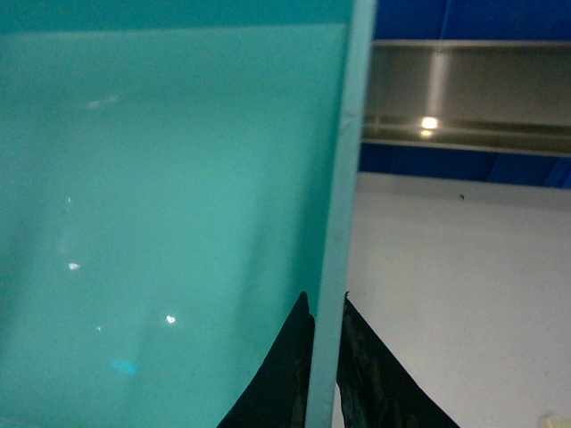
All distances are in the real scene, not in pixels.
**Question:** Judging from the image, how far is pixel (31, 303) from pixel (246, 160)? No need to be exact.
**Answer:** approx. 136 mm

**Question:** What's the camera depth reading for pixel (293, 31)? No need to be exact.
**Answer:** approx. 185 mm

**Question:** How far is pixel (402, 242) from where the picture was taken? No need to be exact.
**Answer:** approx. 385 mm

**Question:** what is distance of pixel (246, 160) to the camera
No need to be exact.
**Answer:** approx. 182 mm

**Question:** Which one is deeper in the image, pixel (137, 265) or pixel (454, 286)?
**Answer:** pixel (454, 286)

